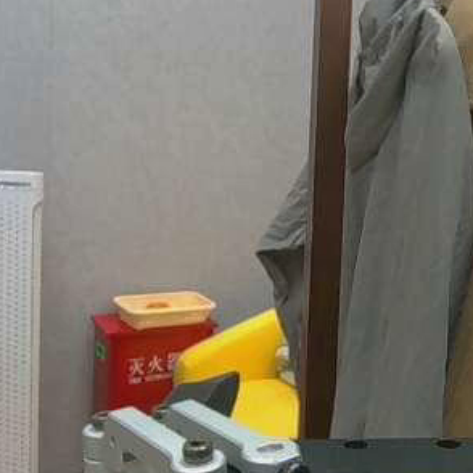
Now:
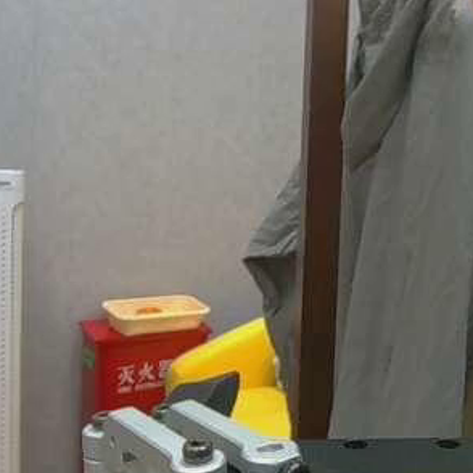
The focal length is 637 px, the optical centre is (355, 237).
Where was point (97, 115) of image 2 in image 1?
[109, 119]
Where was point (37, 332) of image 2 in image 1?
[52, 326]
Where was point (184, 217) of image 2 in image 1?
[191, 217]
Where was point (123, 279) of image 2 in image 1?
[133, 276]
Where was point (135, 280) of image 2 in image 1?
[145, 277]
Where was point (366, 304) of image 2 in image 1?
[365, 288]
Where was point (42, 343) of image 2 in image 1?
[56, 337]
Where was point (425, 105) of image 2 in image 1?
[415, 119]
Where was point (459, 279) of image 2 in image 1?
[441, 262]
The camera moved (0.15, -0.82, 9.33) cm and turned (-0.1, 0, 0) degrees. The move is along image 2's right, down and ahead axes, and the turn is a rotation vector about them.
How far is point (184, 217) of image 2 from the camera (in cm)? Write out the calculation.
Match in image 1: (191, 217)
Lens distortion: small
Without the rotation = (191, 217) rotated by (0.1, 0, 0) degrees = (191, 216)
Shift in x = 191 - 184 = 7 px, too small to triangulate
Estimated depth ≈ 213.8 cm
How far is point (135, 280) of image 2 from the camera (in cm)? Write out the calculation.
Match in image 1: (145, 277)
Lens distortion: small
Without the rotation = (145, 277) rotated by (0.1, 0, 0) degrees = (145, 276)
Shift in x = 145 - 135 = 10 px
Pixels from centre = 145 - 355 = -210 px
Depth = (focal length × move right - pixels from centre × move ahead) / shift = (637 × 0.15 - (-210) × 9.33) / 10 = (95.55 - (-1959.3)) / 10 = 2054.85 / 10 = 205.5 cm
